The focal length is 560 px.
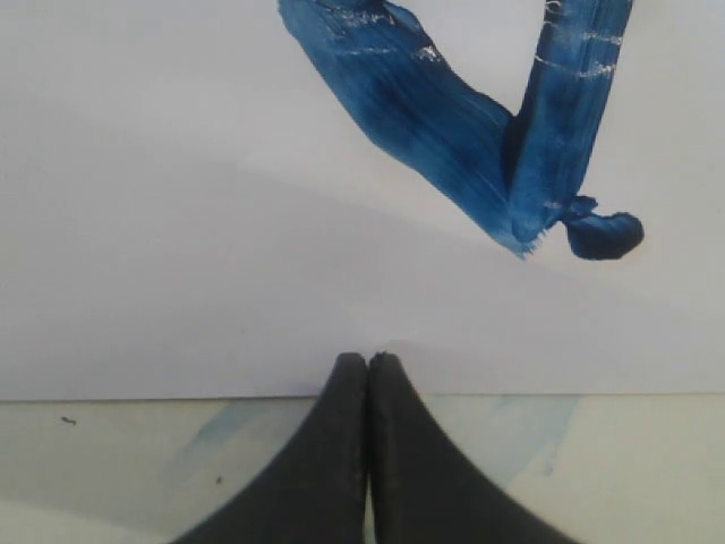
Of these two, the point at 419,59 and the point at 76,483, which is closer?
the point at 76,483

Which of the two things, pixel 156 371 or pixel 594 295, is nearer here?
pixel 156 371

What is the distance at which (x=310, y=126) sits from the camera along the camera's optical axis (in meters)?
0.141

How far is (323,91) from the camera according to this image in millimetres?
143

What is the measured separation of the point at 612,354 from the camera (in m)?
0.142

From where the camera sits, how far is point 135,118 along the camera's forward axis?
13.4 centimetres

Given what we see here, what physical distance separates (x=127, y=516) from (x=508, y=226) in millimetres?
108

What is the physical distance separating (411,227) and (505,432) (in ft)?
0.177

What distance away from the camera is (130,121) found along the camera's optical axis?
0.440 ft

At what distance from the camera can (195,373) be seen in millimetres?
124

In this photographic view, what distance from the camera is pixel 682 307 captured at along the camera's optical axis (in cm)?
15.0

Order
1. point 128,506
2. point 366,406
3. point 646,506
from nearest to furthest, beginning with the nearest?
1. point 366,406
2. point 128,506
3. point 646,506

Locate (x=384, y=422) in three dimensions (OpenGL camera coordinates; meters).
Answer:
(0.004, -0.028, -0.088)

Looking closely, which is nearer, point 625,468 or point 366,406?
point 366,406

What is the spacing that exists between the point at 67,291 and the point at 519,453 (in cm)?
10.9

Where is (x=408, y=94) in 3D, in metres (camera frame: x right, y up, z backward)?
(0.013, 0.040, -0.146)

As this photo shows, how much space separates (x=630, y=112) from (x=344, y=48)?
0.269 feet

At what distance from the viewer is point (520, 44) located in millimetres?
156

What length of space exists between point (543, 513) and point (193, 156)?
4.64 inches

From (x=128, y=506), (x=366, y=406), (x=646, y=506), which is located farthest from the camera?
(x=646, y=506)

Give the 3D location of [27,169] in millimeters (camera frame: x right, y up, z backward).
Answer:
(-76, 18, -128)

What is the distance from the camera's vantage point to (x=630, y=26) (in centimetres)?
16.4

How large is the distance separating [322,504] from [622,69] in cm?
14.7
